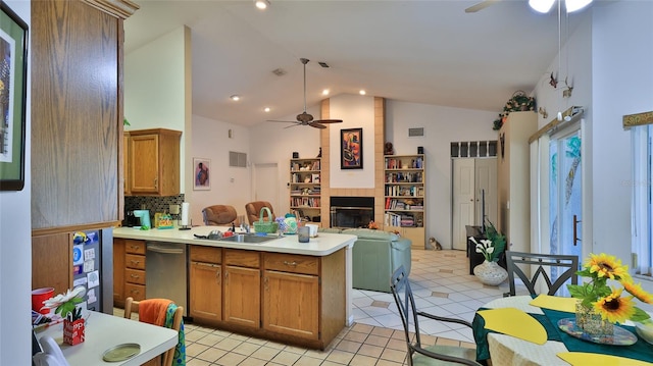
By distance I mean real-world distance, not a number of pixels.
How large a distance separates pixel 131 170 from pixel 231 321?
8.22 feet

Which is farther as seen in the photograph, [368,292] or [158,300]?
[368,292]

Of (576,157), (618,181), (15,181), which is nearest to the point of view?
(15,181)

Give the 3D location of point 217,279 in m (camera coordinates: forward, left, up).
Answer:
(3.14, 1.02, -0.91)

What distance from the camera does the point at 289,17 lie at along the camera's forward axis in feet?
12.8

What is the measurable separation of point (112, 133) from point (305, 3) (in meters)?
2.80

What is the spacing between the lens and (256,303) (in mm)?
2969

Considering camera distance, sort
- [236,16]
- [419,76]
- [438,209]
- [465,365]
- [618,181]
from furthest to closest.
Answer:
[438,209], [419,76], [236,16], [618,181], [465,365]

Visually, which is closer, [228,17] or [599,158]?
[599,158]

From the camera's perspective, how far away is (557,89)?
3424 mm

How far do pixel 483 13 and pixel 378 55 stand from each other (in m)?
1.84

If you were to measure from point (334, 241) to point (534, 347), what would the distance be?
1890 mm

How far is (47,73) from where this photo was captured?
1062mm

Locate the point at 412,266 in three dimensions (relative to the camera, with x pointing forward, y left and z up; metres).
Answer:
(5.77, -1.49, -1.44)

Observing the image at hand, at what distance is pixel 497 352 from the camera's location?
1.45m

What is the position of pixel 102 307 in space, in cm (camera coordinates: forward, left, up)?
(202, 135, -75)

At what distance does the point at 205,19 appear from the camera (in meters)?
4.29

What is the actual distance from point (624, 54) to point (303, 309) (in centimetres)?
308

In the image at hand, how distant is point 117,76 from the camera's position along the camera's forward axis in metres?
1.28

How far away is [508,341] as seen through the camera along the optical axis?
1465 mm

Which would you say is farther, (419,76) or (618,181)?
(419,76)

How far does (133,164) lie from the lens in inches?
170

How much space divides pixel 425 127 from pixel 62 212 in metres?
7.25
